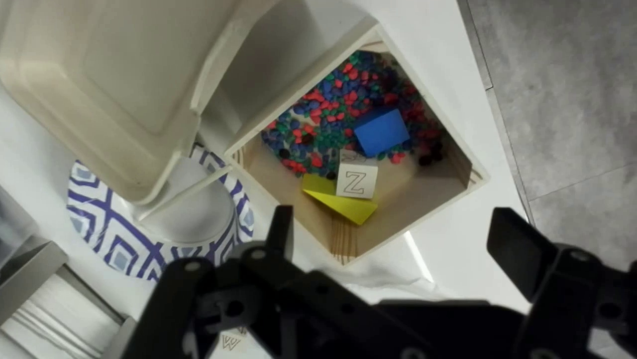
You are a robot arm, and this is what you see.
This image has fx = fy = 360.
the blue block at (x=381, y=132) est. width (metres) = 0.037
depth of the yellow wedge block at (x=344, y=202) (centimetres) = 29.9
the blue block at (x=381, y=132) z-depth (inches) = 10.9
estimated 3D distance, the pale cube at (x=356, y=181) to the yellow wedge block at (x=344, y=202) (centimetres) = 2.3
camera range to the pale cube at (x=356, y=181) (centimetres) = 28.7
